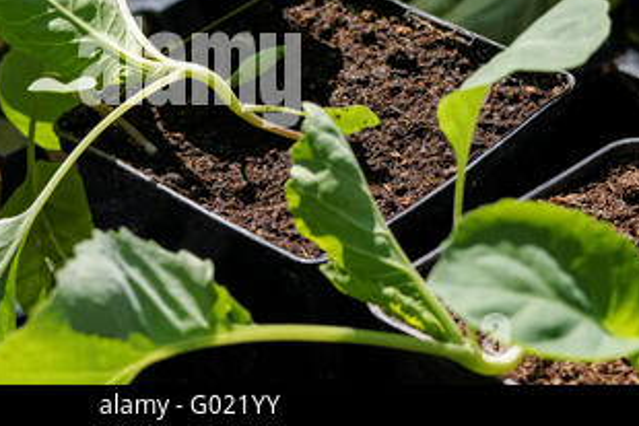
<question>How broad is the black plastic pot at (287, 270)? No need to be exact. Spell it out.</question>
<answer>ninety-nine millimetres</answer>
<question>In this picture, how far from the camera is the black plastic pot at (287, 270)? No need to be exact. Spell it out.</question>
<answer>three hundred eighty-three millimetres</answer>
